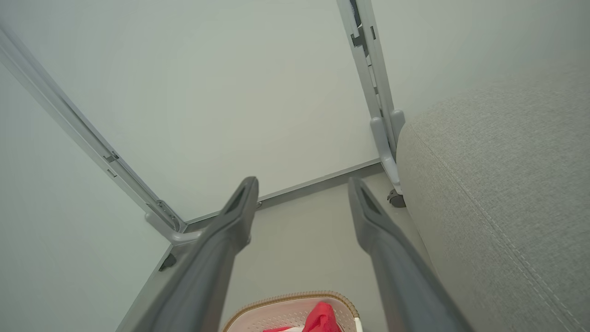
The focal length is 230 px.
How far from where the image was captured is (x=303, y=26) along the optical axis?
2.070 feet

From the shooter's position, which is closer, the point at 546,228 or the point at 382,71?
the point at 546,228

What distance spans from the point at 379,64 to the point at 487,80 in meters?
0.305

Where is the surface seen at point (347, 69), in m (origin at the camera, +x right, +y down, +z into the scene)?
(0.162, -0.290, 0.682)

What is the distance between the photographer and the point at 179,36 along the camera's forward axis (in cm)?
66.0

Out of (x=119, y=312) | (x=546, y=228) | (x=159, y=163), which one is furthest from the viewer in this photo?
(x=159, y=163)

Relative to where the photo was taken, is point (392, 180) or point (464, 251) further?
point (392, 180)

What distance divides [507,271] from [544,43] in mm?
782

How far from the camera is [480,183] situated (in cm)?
26.7

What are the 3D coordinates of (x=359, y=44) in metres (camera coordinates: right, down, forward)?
(0.190, -0.350, 0.648)

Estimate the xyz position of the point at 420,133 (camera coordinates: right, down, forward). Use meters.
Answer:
(0.234, -0.060, 0.417)

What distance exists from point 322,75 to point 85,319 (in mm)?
1003

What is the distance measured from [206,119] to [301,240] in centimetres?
53.6

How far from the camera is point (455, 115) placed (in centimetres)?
37.7

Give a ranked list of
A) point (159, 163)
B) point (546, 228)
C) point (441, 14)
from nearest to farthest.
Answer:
point (546, 228) < point (441, 14) < point (159, 163)

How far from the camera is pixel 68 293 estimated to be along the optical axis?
1.973 feet

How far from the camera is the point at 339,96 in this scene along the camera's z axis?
0.724 m

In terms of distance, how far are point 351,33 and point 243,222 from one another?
70.0cm

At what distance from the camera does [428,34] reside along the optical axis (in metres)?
0.616

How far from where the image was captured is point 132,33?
0.659 meters

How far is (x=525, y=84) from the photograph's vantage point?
0.342 m

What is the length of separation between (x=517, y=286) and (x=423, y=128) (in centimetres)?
28.6

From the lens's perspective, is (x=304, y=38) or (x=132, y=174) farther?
(x=132, y=174)
